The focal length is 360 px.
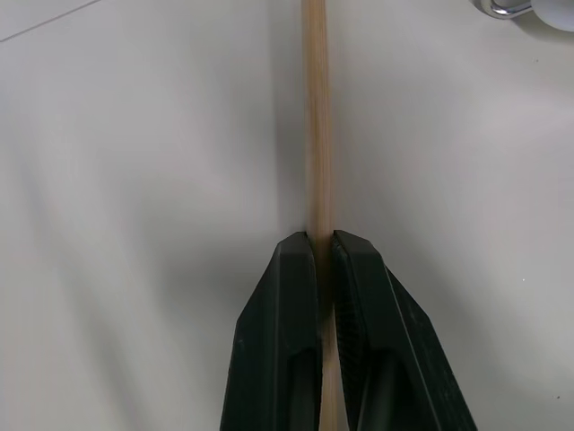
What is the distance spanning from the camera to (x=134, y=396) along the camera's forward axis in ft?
0.322

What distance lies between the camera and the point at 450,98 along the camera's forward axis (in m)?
0.106

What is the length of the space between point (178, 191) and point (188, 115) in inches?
1.04

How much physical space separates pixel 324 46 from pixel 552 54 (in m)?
0.069

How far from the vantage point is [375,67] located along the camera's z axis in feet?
0.358

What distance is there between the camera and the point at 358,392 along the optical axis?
0.065 metres

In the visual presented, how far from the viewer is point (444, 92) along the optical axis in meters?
0.107

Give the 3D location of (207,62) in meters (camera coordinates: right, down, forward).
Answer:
(-0.027, -0.053, 0.120)

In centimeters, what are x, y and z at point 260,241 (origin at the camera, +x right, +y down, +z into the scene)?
(-0.7, 0.7, 10.0)

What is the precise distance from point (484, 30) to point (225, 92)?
0.085 m

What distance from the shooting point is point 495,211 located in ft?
0.320

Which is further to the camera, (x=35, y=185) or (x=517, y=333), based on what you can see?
(x=35, y=185)

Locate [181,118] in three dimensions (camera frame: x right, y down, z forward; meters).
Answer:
(-0.034, -0.032, 0.116)

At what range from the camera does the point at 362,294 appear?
67 mm

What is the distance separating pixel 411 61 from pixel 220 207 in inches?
2.92

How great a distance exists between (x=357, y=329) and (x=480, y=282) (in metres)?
0.049

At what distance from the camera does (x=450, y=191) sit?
10.0 cm

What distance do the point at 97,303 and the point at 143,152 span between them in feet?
0.161

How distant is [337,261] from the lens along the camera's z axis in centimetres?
8.3

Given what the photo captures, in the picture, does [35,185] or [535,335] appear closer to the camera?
[535,335]
